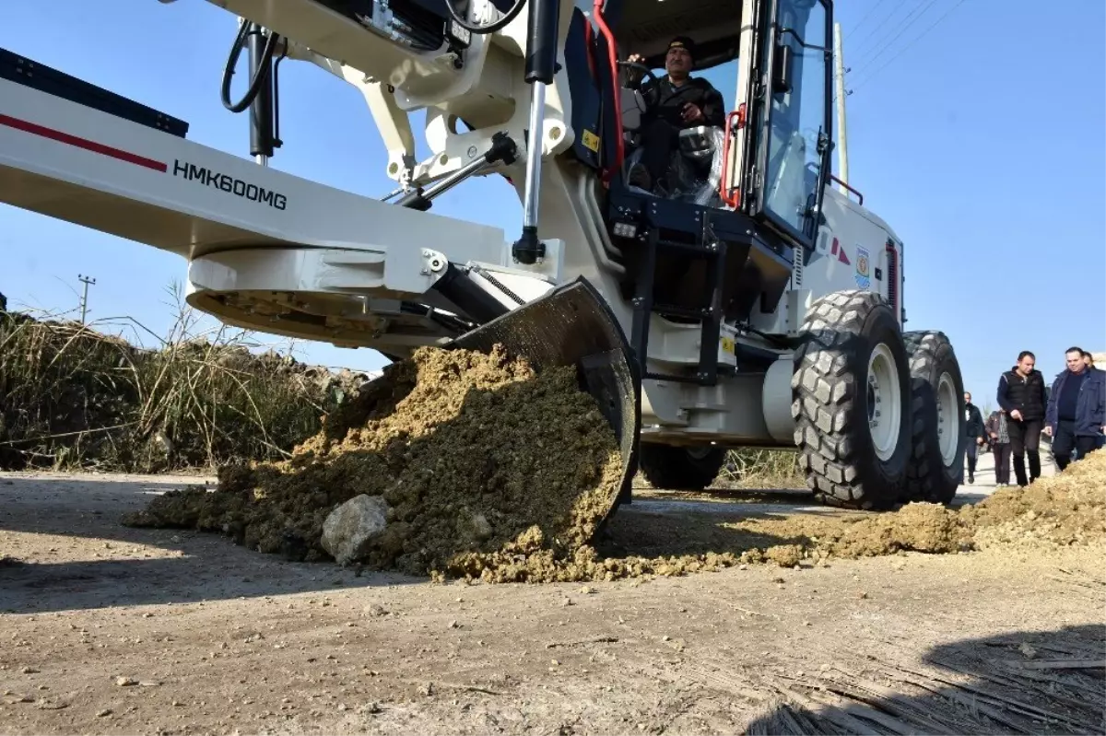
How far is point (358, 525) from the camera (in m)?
3.408
